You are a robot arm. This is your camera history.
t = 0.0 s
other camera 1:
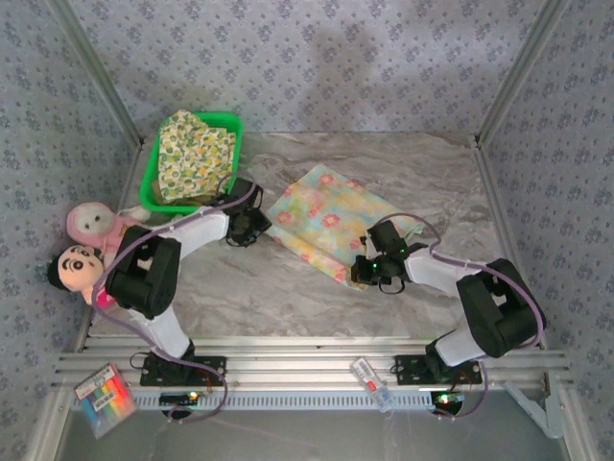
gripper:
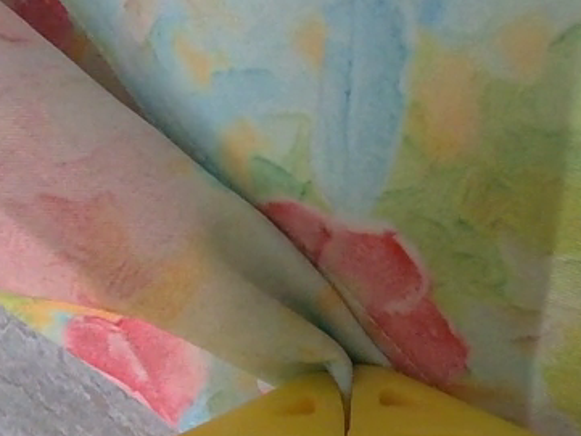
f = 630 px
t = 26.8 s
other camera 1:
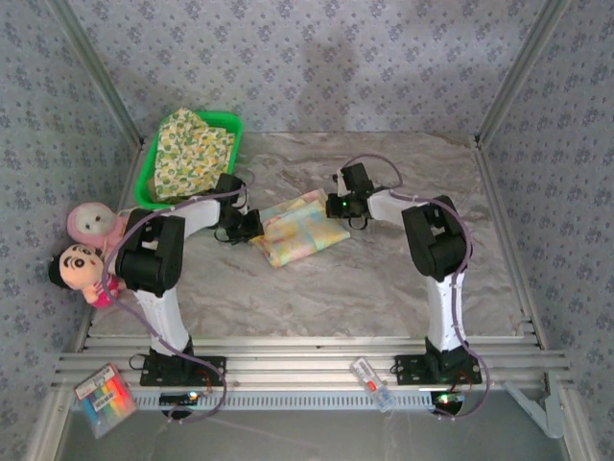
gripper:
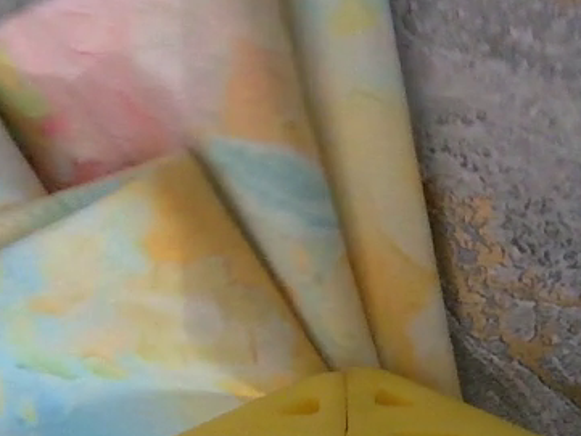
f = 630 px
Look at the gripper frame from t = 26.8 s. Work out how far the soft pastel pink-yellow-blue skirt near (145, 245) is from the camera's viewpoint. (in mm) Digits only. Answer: 97
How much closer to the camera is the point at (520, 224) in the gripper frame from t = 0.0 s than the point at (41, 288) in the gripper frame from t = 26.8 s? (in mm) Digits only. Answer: 28
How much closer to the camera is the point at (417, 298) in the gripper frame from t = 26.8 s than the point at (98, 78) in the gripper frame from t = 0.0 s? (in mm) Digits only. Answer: 21
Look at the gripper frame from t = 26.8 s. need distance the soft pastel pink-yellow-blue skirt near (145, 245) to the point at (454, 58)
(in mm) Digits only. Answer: 55
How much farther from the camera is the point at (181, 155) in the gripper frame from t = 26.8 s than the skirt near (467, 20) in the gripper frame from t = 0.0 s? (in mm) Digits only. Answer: 25
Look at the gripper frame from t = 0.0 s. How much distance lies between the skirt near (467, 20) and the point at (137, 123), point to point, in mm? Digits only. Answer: 55
